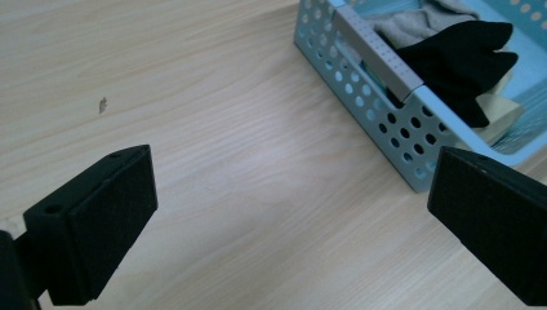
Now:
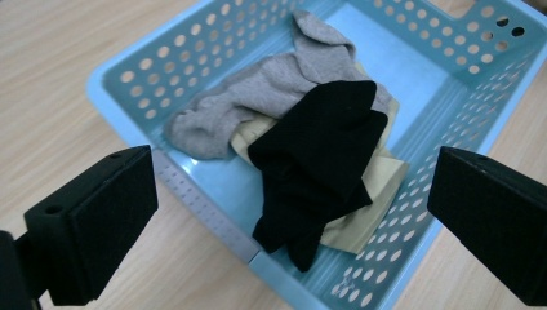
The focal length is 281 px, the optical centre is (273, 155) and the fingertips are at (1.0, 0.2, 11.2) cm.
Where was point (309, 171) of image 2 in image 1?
[453, 64]
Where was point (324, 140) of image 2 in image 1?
[466, 49]
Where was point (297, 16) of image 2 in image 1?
out of view
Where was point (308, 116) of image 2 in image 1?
[452, 35]
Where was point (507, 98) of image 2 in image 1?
out of view
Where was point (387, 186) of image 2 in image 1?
[502, 119]
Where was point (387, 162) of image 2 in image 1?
[504, 101]
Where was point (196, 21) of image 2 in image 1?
out of view
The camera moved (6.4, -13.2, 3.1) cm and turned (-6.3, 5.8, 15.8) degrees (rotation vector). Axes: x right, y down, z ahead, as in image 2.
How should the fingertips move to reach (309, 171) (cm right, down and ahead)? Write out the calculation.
In image 1: (453, 64)
Lens distortion: small
With the camera's turn undone = (453, 64) rotated by (6.3, -5.8, -15.8) degrees = (388, -8)
Disparity in y = -8 − 171 = -179 px
Pixels from centre = -8 − 155 = -163 px
Depth = (focal length × move down − pixels from centre × move ahead) ÷ disparity = (281 × (-13.2) − (-163) × 3.1) ÷ (-179) = (-3709.2 − (-505.3)) ÷ (-179) = -3203.9 ÷ (-179) = 17.9 cm
Right of the camera = (x − centre x) × depth ÷ focal length = (309 − 273) × 17.9 ÷ 281 = 2.3 cm
Down from the camera = (y − centre y) × depth ÷ focal length = (171 − 155) × 17.9 ÷ 281 = 1.0 cm
From the fingertips = (right, down, depth) − fingertips = (2.3, 1.0, 17.9) − (1.0, 0.2, 11.2) = (1.3, 0.8, 6.7) cm
Would closing now pinch that exact spot? no
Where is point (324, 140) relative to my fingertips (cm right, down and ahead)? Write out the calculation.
In image 1: (466, 49)
Lens distortion: small
With the camera's turn undone = (466, 49) rotated by (6.3, -5.8, -15.8) degrees = (397, -26)
Disparity in y = -26 − 140 = -166 px
Pixels from centre = -26 − 155 = -181 px
Depth = (focal length × move down − pixels from centre × move ahead) ÷ disparity = (281 × (-13.2) − (-181) × 3.1) ÷ (-166) = (-3709.2 − (-561.1)) ÷ (-166) = -3148.1 ÷ (-166) = 19.0 cm
Right of the camera = (x − centre x) × depth ÷ focal length = (324 − 273) × 19.0 ÷ 281 = 3.4 cm
Down from the camera = (y − centre y) × depth ÷ focal length = (140 − 155) × 19.0 ÷ 281 = -1.0 cm
From the fingertips = (right, down, depth) − fingertips = (3.4, -1.0, 19.0) − (1.0, 0.2, 11.2) = (2.4, -1.2, 7.8) cm
Would closing now pinch that exact spot? no
